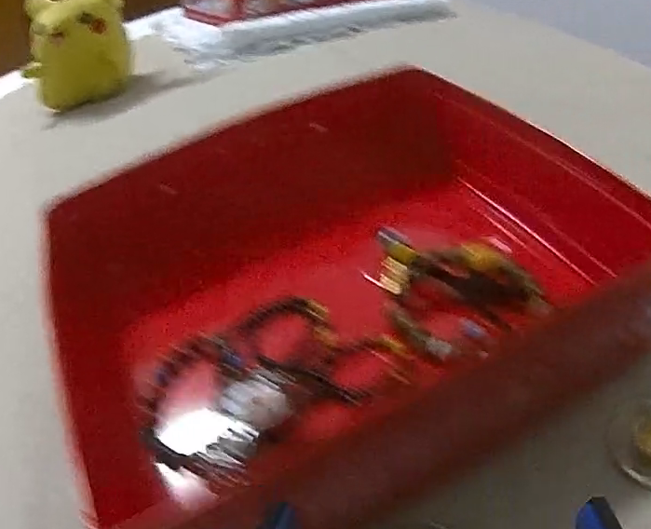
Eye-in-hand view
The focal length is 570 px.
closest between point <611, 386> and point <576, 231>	Point <611, 386>
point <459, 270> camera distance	28.1 centimeters
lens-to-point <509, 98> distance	47.7 centimeters
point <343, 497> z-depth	17.5 centimeters
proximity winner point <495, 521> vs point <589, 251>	Point <495, 521>
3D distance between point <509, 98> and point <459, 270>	26.6 centimeters
